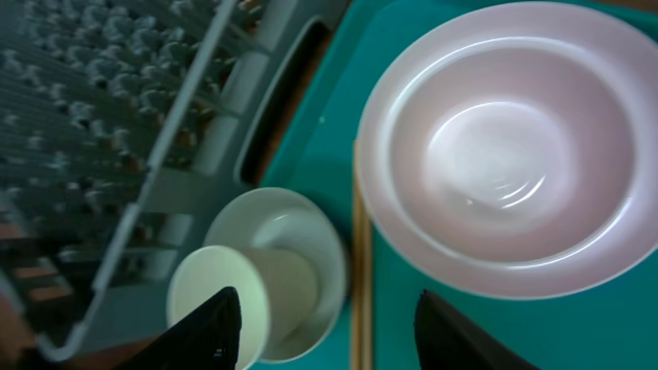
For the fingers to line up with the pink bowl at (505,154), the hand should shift 12.0 cm right.
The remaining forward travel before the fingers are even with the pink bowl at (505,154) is 14.0 cm.
